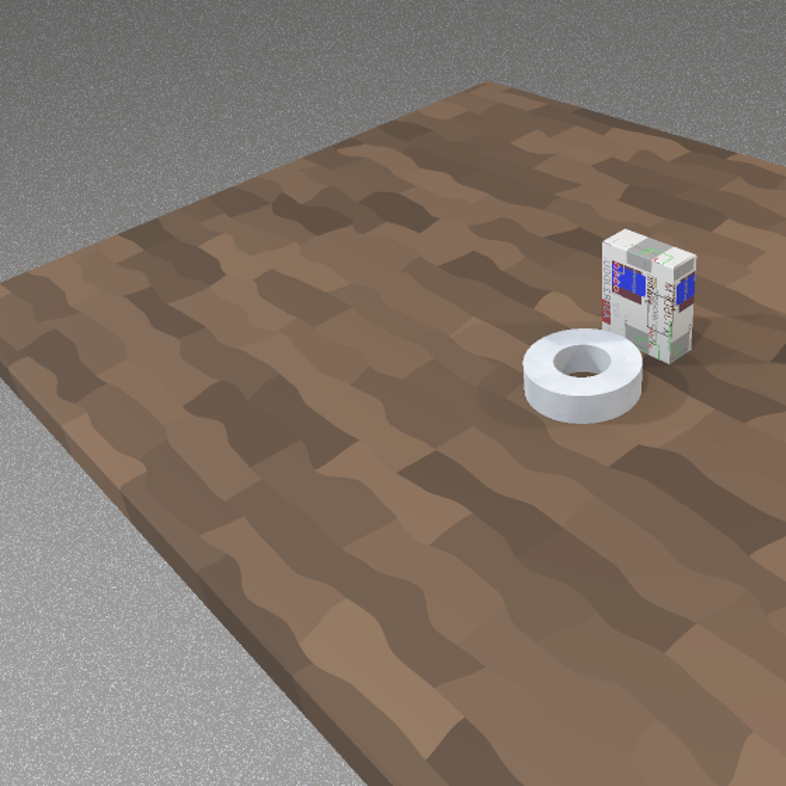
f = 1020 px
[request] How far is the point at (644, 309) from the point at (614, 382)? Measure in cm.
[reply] 5.9 centimeters.
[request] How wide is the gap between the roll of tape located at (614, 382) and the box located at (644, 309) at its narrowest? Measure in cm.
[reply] 1.6 centimeters.
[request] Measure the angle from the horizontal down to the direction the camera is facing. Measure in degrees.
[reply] 36 degrees.
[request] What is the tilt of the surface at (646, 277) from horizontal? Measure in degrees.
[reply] 90 degrees.
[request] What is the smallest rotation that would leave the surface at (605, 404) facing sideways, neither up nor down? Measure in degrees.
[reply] 0 degrees.
